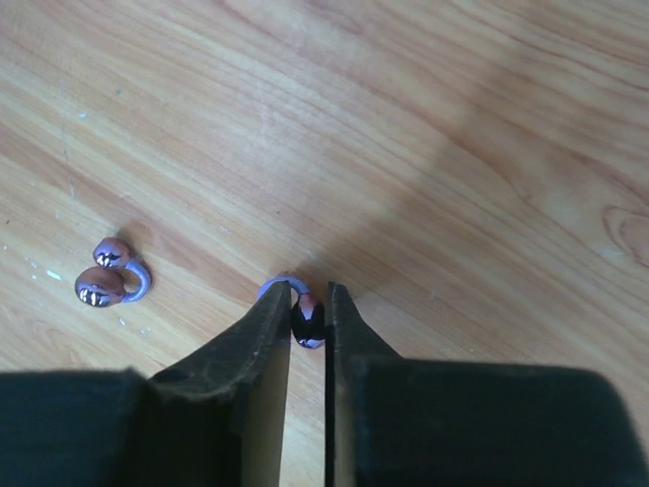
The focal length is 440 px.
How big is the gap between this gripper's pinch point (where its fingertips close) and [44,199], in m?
0.116

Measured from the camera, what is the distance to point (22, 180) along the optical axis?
0.174m

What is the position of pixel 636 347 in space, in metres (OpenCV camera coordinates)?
(0.092, 0.031, 0.129)

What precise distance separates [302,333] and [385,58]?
0.276 ft

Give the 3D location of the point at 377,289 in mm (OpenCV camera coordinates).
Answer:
(18, 16, 147)

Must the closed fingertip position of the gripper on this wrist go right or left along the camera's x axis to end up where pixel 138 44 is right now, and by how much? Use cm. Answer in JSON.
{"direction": "left", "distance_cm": 5.0}

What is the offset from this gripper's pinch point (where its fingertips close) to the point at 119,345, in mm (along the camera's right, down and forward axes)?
(-90, 31, 55)

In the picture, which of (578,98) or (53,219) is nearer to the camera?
(578,98)

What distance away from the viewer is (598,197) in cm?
11.4

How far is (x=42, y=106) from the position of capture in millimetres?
155

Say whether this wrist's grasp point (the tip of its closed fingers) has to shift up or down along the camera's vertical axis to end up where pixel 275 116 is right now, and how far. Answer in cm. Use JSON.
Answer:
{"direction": "up", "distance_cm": 5.5}

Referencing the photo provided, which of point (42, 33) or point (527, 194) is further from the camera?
point (42, 33)

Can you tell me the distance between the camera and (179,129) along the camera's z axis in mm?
142

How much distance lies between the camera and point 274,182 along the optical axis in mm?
141

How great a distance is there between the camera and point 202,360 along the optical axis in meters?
0.081

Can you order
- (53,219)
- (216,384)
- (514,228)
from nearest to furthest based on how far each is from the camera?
(216,384) < (514,228) < (53,219)

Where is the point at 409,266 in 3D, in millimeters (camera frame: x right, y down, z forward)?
(27, 7, 140)

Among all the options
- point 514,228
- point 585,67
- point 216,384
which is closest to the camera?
point 216,384

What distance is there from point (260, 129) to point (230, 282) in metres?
0.061

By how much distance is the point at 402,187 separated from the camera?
0.421 ft

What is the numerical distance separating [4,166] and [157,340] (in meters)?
0.095

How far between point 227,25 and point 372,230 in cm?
7.3

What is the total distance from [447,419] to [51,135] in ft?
0.583

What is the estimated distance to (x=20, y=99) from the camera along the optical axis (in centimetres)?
15.6

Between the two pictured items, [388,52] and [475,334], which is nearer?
[388,52]

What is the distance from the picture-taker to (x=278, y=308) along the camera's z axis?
0.114m

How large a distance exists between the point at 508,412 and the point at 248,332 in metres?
0.072
